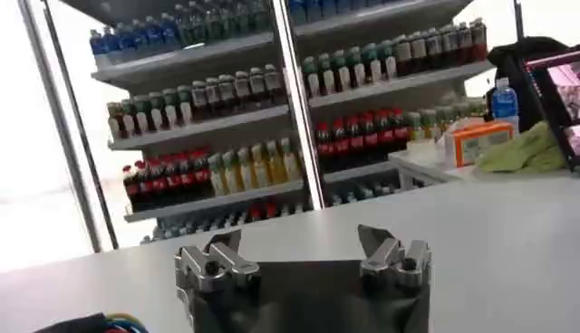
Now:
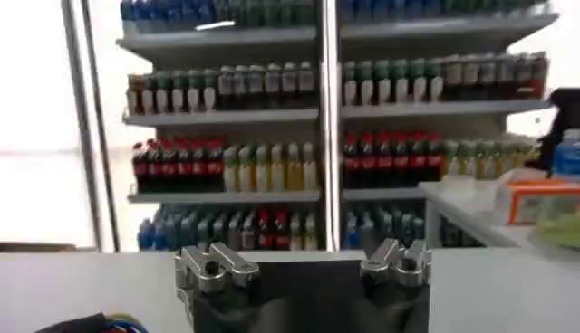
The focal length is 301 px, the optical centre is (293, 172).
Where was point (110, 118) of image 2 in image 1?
[96, 149]
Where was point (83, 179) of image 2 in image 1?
[80, 213]
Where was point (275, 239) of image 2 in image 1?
hidden
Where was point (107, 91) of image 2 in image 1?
[90, 125]
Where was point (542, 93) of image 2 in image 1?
[485, 55]
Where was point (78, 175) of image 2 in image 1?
[75, 210]
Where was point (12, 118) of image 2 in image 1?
out of view
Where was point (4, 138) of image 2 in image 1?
out of view
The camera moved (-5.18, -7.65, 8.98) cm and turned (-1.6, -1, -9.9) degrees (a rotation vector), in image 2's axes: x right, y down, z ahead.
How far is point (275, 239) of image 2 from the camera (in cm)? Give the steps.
Match in image 1: hidden, so can't triangulate
Depth by eye: about 131.2 cm
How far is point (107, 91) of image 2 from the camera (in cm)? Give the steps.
Match in image 1: (90, 125)
Lens distortion: small
With the camera's turn undone = (90, 125) rotated by (1.6, 1, 9.9) degrees = (108, 83)
Shift in y = 83 - 91 = -8 px, too small to triangulate
Depth by eye: about 197.3 cm
